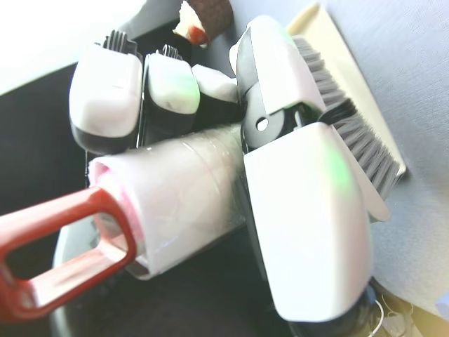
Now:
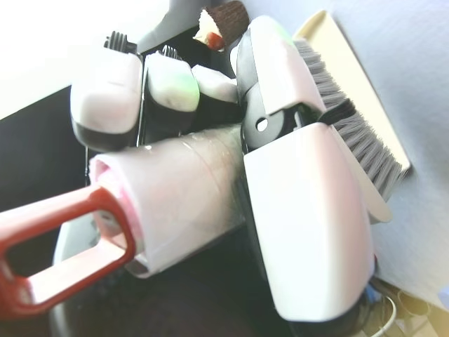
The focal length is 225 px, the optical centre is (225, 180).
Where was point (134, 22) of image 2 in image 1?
[108, 14]
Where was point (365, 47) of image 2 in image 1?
[361, 43]
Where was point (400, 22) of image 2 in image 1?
[403, 17]
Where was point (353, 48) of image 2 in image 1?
[349, 45]
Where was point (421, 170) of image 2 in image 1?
[418, 174]
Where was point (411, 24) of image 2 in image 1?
[414, 18]
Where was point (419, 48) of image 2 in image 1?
[422, 45]
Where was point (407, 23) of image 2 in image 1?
[411, 18]
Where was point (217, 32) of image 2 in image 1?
[199, 26]
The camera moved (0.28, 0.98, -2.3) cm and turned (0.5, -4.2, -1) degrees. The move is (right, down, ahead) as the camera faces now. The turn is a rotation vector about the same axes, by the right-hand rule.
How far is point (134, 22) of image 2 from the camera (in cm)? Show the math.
Match in image 1: (108, 14)
Lens distortion: too large to triangulate
Depth by eye ≈ 41.0 cm
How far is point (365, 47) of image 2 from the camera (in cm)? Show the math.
Match in image 1: (361, 43)
Lens distortion: too large to triangulate
Depth by eye ≈ 20.2 cm
